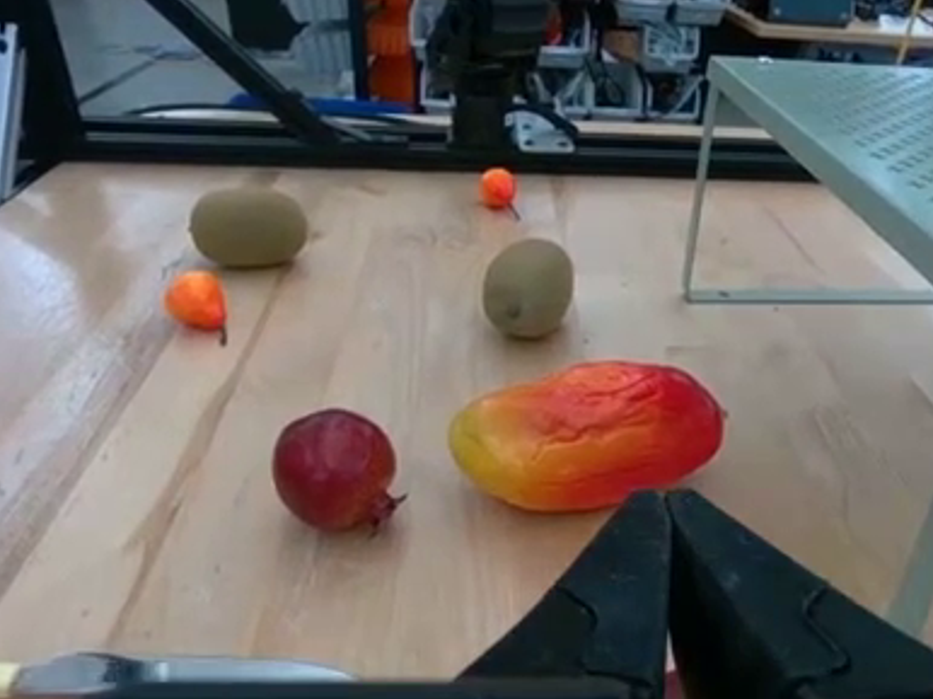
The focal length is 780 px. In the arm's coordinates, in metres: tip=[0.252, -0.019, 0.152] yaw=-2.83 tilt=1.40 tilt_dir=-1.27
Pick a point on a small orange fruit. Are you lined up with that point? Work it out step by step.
Small orange fruit: at (196, 296)
Going straight down, the gripper lands: below the picture
Gap right in the picture ≈ -0.228 m
Gap up in the picture ≈ 0.324 m
Picture right, in the arm's axes = (cos(yaw), sin(yaw)) = (cos(-2.83), sin(-2.83)) = (-0.952, -0.307)
Picture up, in the arm's axes = (-sin(yaw), cos(yaw)) = (0.307, -0.952)
Move = gap right * picture right + gap up * picture up = -0.228 * (-0.952, -0.307) + 0.324 * (0.307, -0.952) = (0.317, -0.238) m
Goal = tip + move = (0.252, -0.019) + (0.317, -0.238) = (0.569, -0.257) m
Distance to move = sqrt(0.317^2 + (-0.238)^2) = 0.396 m
Lined up (within 0.02 m)? 0.396 >= 0.02, so no
